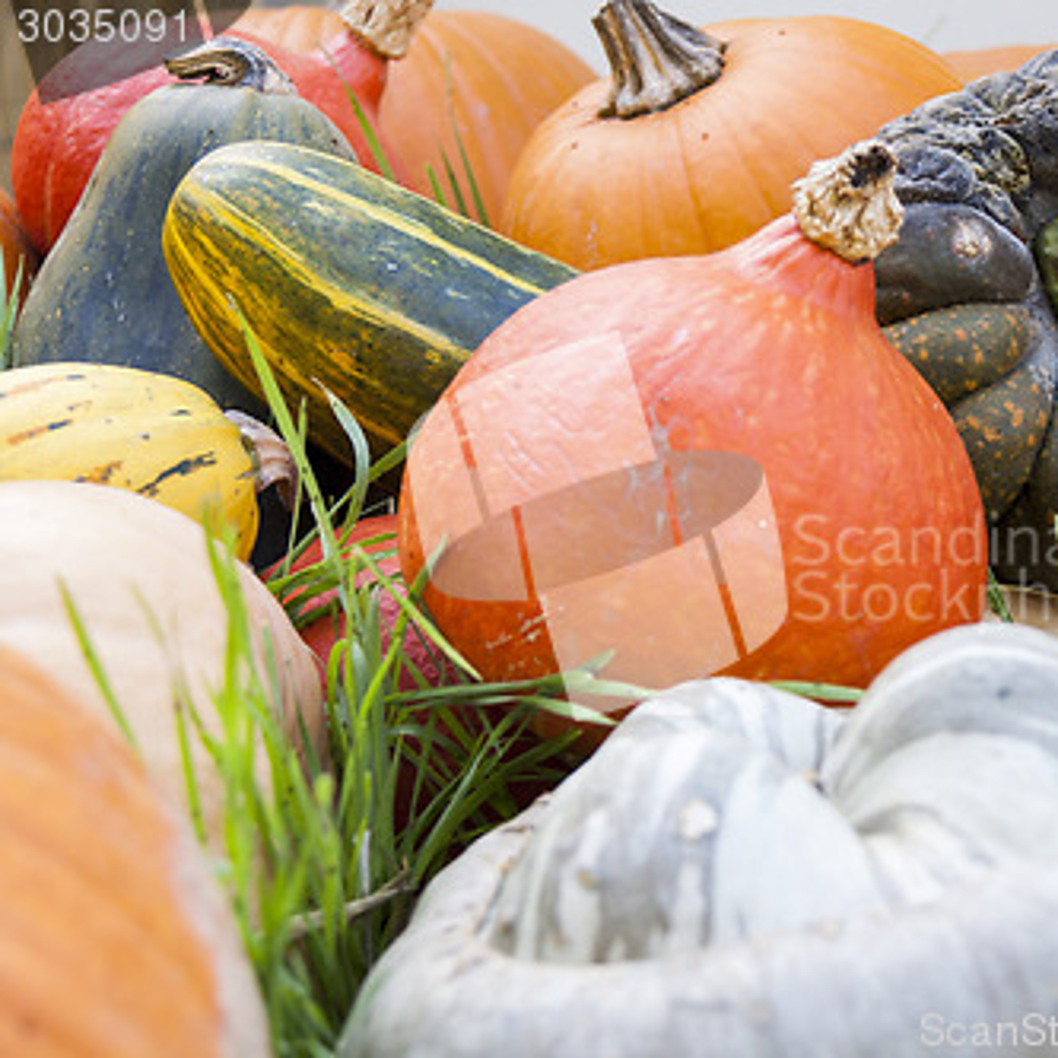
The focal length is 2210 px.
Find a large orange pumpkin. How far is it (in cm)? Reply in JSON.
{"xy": [700, 471], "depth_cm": 62.0}
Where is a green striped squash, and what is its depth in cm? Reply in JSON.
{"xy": [341, 284], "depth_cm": 74.8}
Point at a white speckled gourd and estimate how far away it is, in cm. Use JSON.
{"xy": [878, 875], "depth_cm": 48.6}
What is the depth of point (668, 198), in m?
0.882
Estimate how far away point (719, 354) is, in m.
0.633
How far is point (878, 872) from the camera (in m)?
0.487
